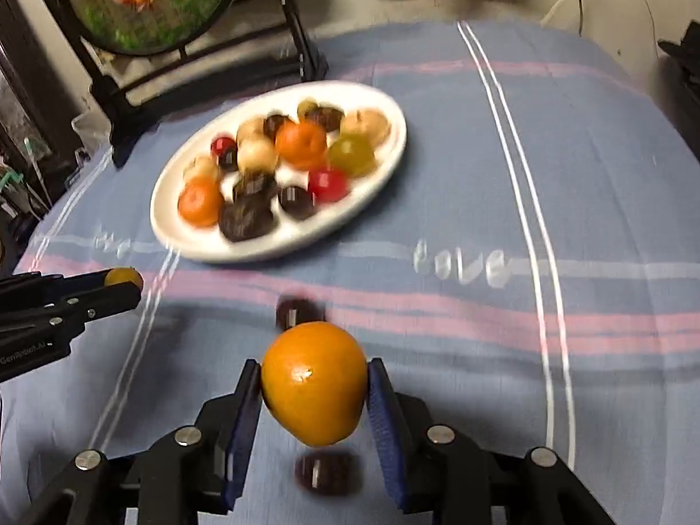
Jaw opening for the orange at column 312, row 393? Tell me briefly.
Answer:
Approximately 1.4 inches.
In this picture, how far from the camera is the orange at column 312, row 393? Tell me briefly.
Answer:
4.1 inches or so.
